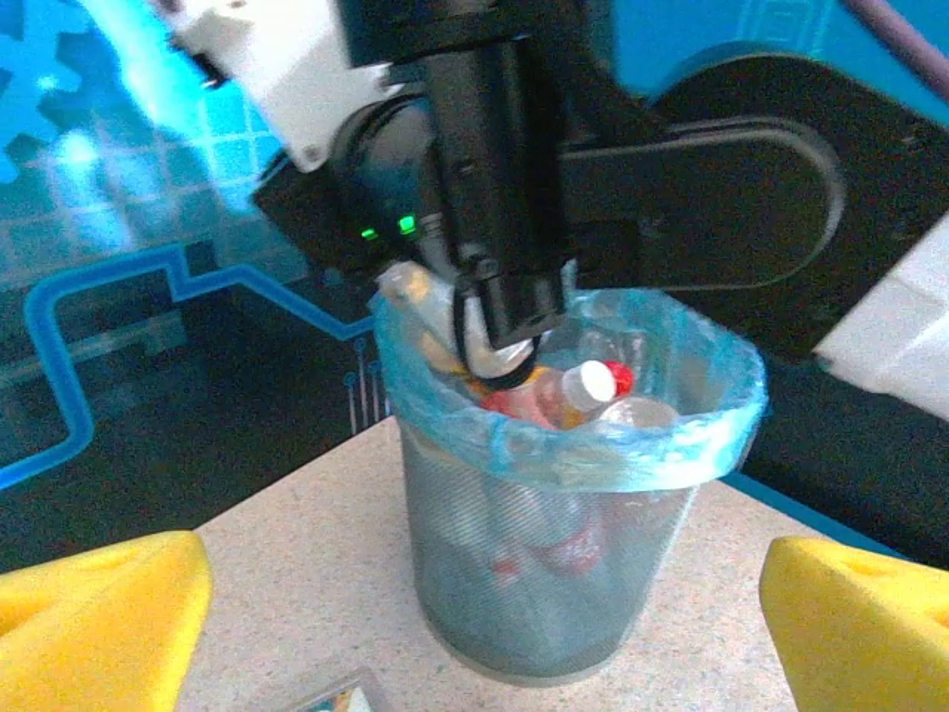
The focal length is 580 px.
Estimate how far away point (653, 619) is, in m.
0.531
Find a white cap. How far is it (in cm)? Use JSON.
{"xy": [587, 384], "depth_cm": 36.6}
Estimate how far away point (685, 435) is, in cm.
31.0
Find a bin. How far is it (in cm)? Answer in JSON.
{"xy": [541, 530], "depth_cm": 36.0}
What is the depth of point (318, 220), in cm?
23.8
